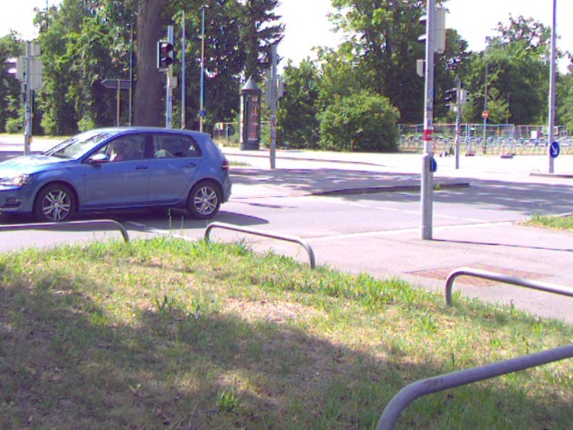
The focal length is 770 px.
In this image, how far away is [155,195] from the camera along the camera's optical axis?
12.1 m

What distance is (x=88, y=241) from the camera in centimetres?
832

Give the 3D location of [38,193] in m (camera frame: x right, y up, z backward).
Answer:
(-3.64, 0.29, -10.89)

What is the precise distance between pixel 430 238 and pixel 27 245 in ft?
18.0

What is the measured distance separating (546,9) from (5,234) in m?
24.6

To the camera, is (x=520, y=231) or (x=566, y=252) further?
(x=520, y=231)

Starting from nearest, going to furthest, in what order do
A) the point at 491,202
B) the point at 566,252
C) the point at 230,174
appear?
1. the point at 566,252
2. the point at 230,174
3. the point at 491,202

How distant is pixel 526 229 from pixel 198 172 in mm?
4969

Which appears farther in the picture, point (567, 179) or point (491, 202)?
point (567, 179)

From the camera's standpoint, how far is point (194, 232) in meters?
9.60

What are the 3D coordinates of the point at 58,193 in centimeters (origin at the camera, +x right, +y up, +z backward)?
(-341, 28, -1108)

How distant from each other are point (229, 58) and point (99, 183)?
62.6 m

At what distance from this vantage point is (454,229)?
1180 centimetres

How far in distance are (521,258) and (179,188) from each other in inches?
210

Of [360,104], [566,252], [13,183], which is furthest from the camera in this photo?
[360,104]

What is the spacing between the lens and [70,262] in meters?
7.09

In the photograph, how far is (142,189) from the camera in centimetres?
1192

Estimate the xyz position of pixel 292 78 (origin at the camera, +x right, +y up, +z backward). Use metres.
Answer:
(0.36, 10.32, -60.69)

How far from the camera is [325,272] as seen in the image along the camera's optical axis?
7652 millimetres

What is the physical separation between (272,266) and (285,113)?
5377 centimetres

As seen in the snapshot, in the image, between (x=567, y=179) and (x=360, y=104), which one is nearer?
(x=567, y=179)

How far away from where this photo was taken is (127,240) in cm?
844

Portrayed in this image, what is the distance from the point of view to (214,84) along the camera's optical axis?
74.1 meters
